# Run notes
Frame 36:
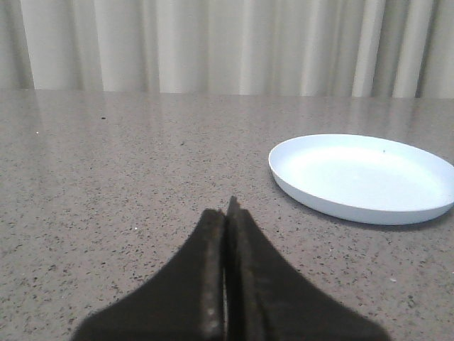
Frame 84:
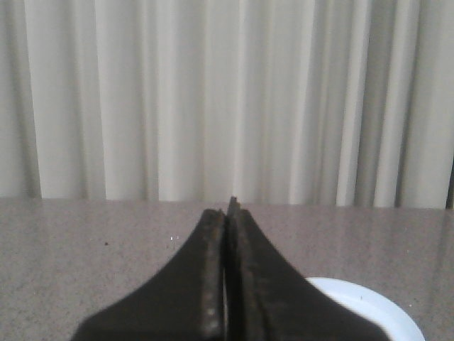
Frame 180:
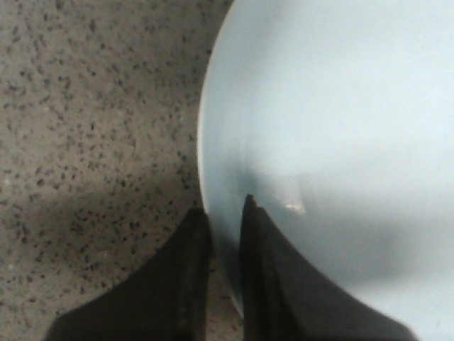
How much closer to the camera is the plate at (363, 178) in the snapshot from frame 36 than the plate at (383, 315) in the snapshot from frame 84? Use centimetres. 6.5cm.
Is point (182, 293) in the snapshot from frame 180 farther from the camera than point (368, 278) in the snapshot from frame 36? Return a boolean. False
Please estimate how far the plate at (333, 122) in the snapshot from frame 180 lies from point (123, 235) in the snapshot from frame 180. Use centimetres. 8.7cm.
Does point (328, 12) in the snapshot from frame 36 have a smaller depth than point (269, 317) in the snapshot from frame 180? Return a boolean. False
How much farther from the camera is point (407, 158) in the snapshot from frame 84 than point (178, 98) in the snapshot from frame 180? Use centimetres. 67.7cm.
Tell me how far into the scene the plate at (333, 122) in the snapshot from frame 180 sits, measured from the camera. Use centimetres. 12.9cm.
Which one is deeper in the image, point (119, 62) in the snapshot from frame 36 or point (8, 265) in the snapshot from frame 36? Point (119, 62) in the snapshot from frame 36.
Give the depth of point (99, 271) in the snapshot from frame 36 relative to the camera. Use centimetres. 23.2cm.
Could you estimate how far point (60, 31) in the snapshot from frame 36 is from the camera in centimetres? 72.9cm.
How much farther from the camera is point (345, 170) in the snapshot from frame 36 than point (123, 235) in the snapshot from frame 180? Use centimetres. 26.3cm.
